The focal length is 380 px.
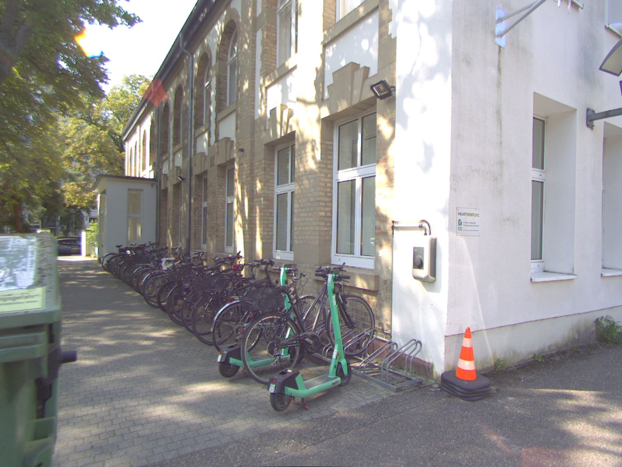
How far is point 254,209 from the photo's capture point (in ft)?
26.5

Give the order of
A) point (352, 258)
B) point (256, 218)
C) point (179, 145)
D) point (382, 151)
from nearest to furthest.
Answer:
point (382, 151) → point (352, 258) → point (256, 218) → point (179, 145)

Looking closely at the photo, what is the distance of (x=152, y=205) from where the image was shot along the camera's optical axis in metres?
16.6

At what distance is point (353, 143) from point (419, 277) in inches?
102

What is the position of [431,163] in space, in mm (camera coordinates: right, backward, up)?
(1286, -4130, 722)

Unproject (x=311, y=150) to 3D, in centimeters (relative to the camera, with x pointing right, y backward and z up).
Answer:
(0, -617, 129)

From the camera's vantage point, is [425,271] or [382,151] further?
[382,151]

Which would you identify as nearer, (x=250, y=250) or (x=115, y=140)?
(x=250, y=250)

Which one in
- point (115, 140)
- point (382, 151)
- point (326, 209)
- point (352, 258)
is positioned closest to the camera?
point (382, 151)

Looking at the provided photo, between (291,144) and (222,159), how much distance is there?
12.1 ft

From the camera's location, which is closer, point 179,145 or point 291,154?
point 291,154

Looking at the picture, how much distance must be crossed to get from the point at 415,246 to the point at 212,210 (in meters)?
7.19

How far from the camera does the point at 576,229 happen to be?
5.59 meters

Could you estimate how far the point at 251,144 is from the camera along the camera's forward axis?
822 cm

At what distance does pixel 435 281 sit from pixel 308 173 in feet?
10.0

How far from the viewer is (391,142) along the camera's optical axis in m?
4.67

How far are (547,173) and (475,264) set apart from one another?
8.26ft

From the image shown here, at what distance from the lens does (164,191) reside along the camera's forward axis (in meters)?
16.3

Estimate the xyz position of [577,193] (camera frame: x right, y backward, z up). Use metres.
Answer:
(3.82, -5.57, 0.54)

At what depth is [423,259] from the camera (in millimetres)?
4041

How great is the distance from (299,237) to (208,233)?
4778 mm

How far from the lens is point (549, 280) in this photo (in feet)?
17.1

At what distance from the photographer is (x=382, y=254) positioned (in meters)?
4.87
